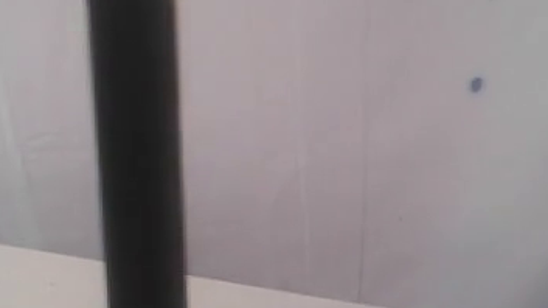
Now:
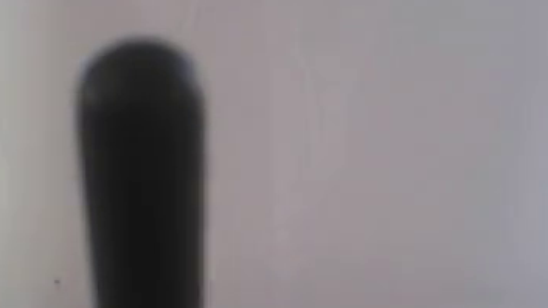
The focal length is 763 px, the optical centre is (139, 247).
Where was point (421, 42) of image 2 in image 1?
out of view
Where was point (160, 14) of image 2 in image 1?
out of view
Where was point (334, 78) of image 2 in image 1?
out of view
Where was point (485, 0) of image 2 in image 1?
out of view
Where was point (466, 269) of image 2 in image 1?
out of view
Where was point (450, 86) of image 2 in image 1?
out of view
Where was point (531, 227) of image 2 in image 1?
out of view
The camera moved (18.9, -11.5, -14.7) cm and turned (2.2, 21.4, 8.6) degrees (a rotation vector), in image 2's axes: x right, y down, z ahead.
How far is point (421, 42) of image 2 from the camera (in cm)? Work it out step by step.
In image 1: out of view, so can't triangulate
Depth by eye ≈ 63.4 cm
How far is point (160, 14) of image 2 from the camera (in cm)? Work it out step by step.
In image 1: out of view, so can't triangulate
Depth by eye ≈ 64.4 cm
